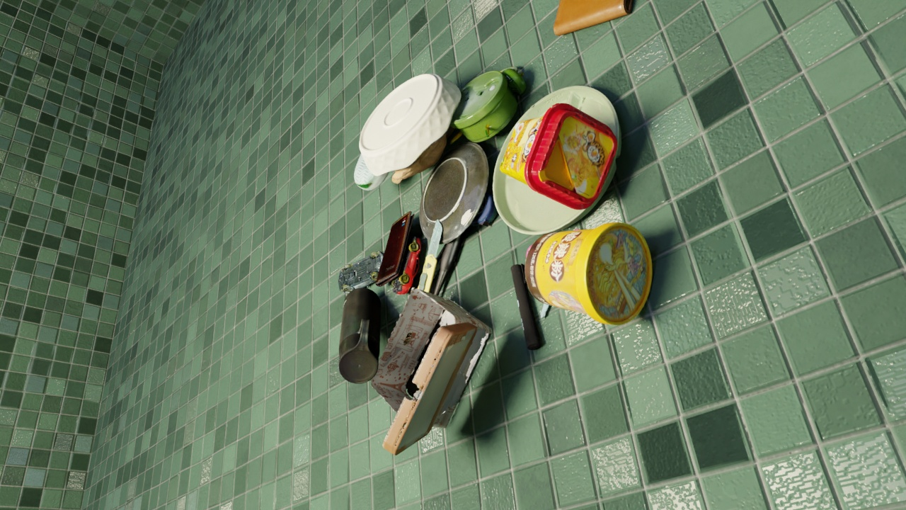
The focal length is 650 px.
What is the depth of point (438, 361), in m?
0.866
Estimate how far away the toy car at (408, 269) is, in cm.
113.6
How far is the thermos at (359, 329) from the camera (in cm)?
107.2
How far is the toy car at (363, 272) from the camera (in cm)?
124.3
